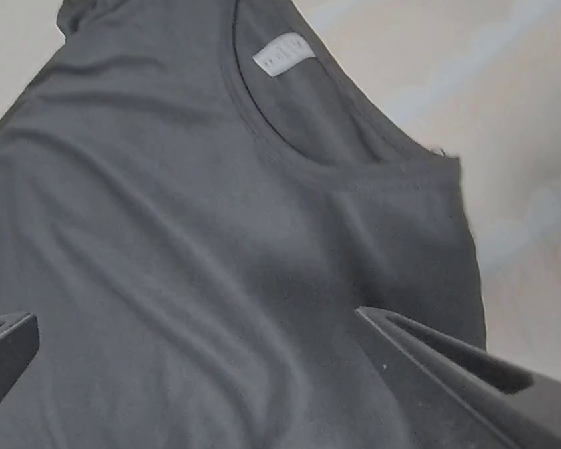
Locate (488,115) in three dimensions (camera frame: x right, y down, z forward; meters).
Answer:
(0.100, -0.045, 0.151)

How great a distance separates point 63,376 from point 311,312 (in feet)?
0.625

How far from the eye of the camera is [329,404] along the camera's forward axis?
0.150 meters

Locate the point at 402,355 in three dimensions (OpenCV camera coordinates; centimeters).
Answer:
(2.9, 3.1, 8.2)

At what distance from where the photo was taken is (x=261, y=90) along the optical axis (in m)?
0.190

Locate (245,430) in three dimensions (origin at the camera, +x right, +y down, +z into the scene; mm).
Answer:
(-12, 100, 161)

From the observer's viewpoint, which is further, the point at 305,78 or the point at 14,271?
the point at 14,271

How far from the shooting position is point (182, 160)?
8.13 inches

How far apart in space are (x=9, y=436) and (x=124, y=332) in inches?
7.38

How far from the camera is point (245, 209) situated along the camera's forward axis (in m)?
0.183

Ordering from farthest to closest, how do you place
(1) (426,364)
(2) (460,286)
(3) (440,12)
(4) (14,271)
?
(4) (14,271), (3) (440,12), (2) (460,286), (1) (426,364)

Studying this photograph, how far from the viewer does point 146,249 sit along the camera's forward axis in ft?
0.676

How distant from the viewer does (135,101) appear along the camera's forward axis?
23.5 centimetres

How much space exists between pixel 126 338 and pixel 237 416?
0.086 m

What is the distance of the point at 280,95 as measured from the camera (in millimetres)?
183

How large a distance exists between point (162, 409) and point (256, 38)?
0.740ft

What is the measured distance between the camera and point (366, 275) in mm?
154

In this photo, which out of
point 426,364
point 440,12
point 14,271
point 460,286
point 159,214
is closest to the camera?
point 426,364

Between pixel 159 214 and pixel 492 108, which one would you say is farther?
pixel 159 214

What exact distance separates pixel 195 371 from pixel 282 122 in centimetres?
14.0

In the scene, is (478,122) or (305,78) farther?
(305,78)

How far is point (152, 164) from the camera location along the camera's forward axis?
0.216 m

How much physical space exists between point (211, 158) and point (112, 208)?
88mm
